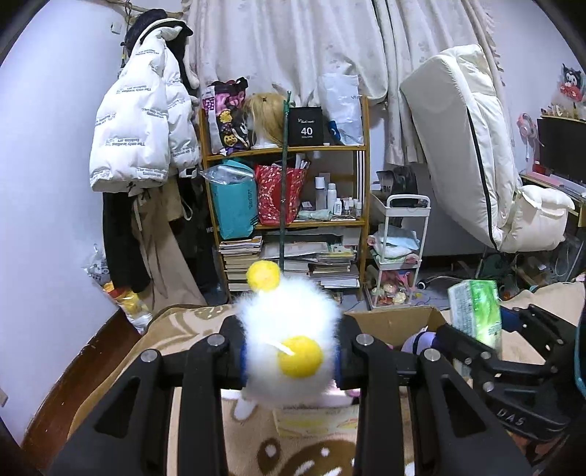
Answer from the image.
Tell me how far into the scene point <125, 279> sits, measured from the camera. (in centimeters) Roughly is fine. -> 78cm
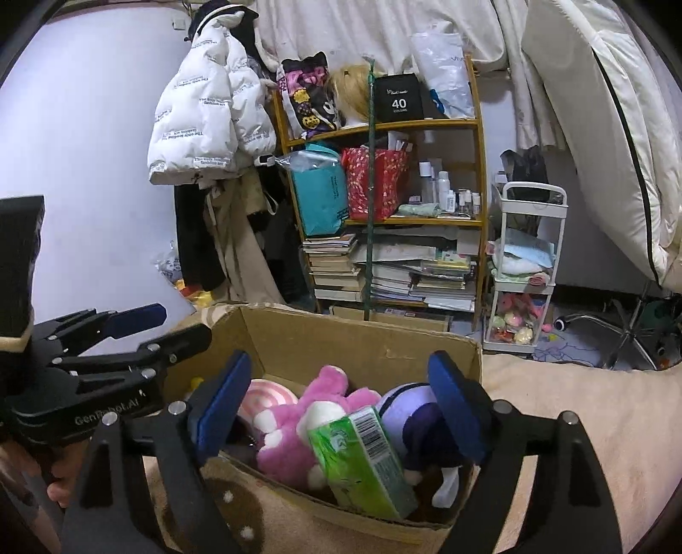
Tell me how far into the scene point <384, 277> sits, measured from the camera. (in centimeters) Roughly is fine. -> 99cm
